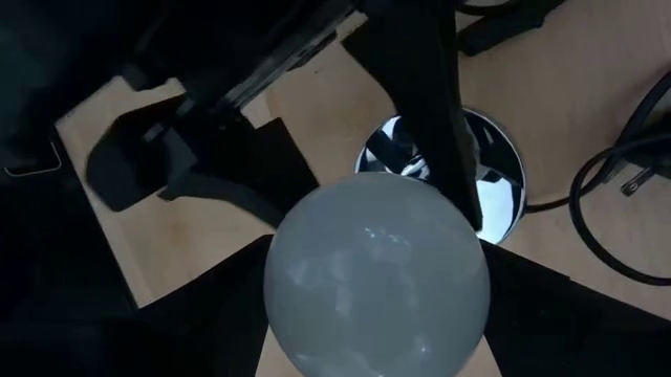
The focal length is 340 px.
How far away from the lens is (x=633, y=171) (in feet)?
0.558

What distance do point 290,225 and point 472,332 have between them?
0.050 meters

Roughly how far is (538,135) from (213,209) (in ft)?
0.781

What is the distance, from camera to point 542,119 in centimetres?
17.9

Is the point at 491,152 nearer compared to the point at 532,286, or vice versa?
the point at 532,286

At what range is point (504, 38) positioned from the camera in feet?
0.571

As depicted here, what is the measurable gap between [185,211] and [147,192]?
19.6cm

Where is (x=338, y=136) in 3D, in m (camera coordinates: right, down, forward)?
(0.000, -0.035, 0.224)

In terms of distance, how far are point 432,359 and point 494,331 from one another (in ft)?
0.074

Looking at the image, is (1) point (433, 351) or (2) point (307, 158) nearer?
(1) point (433, 351)

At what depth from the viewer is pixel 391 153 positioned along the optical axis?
0.684 ft

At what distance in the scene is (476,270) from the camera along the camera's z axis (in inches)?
3.12

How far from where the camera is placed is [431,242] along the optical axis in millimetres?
76

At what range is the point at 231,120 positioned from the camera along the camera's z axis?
0.417 feet

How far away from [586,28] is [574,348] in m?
0.165

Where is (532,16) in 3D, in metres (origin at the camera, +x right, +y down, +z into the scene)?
(0.096, -0.086, 0.166)

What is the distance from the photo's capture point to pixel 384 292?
0.074 m

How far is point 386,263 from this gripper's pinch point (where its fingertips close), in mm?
35

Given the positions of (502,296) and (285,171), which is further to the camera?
(285,171)

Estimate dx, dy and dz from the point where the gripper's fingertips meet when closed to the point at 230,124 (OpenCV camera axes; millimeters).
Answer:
(-51, -43, 18)

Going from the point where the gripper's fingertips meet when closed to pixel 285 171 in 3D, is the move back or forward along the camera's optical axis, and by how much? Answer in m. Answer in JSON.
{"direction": "forward", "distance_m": 0.023}

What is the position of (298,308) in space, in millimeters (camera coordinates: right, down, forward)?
(-9, 27, 77)

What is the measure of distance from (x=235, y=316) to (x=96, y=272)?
0.391 metres

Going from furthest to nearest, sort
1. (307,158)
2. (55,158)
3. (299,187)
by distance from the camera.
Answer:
(55,158) > (307,158) > (299,187)

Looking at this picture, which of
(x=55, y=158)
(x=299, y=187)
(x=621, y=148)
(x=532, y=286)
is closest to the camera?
(x=532, y=286)

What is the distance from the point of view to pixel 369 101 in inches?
8.27

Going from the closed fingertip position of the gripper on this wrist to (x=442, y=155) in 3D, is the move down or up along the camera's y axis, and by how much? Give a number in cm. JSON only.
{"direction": "up", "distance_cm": 2.8}
